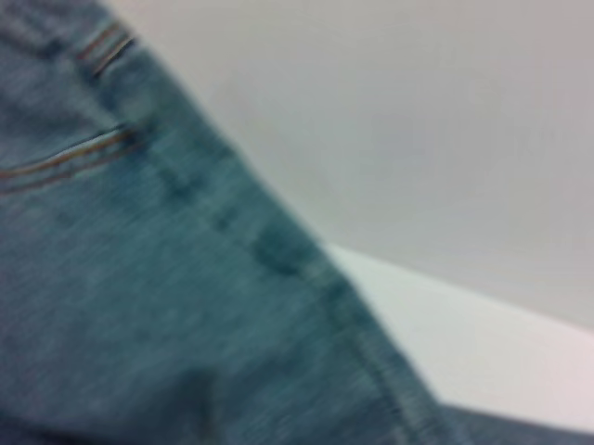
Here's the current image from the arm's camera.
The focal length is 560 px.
**How far from the camera would you say the point at (557, 36) is, in inches?**
9.4in

**distance from camera to the point at (486, 157), in inches?**
11.1in

**which of the point at (473, 154) and the point at (351, 199) does the camera see from farther away**
the point at (351, 199)

